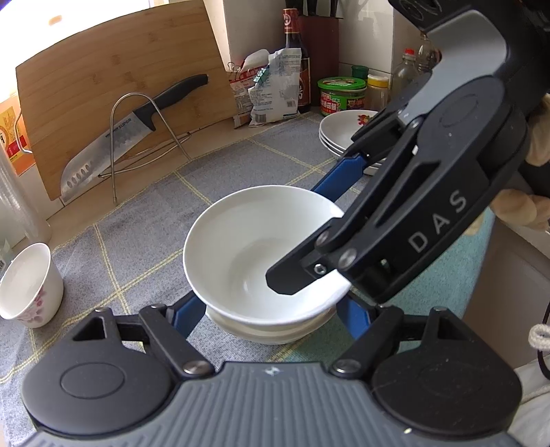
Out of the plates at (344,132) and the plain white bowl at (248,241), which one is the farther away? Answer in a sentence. For the plates at (344,132) versus the plain white bowl at (248,241), the deeper object is the plates.
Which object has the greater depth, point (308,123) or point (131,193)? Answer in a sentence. Of the two, point (308,123) and point (131,193), the farther is point (308,123).
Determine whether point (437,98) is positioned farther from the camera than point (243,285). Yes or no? No
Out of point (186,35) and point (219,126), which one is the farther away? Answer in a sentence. Of the two, point (186,35) and point (219,126), the farther is point (219,126).
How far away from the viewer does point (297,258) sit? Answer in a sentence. Point (297,258) lies at roughly 112 millimetres from the camera.
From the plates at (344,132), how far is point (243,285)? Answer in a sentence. Measured in 3D, the distance from the plates at (344,132) to point (243,285) is 333 millimetres.
